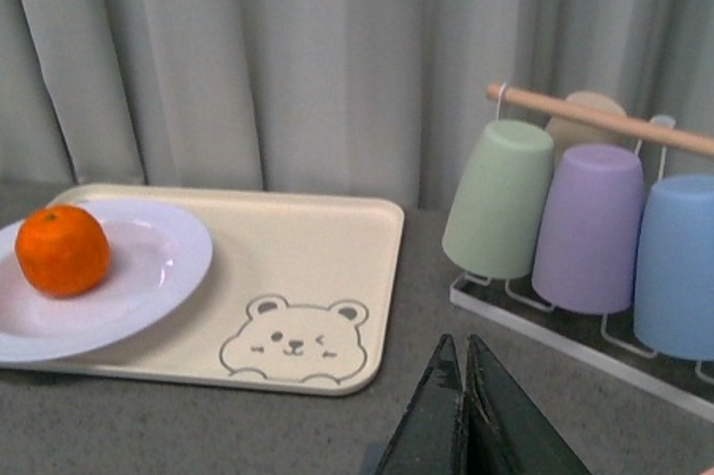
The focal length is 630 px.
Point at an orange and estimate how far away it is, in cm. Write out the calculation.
Location: (62, 247)
Opposite edges: (48, 208), (77, 294)
Size in the image = √((77 − 48)² + (294 − 208)²) = 91 px
True size ≈ 7.7 cm
Distance from the camera = focal length × true size ÷ size in the image = 630 × 7.7 ÷ 91 = 53.3 cm
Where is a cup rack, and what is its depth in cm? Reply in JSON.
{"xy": [702, 390], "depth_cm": 44.9}
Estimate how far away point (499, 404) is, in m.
0.082
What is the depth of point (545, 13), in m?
0.619
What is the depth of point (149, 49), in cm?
63.8
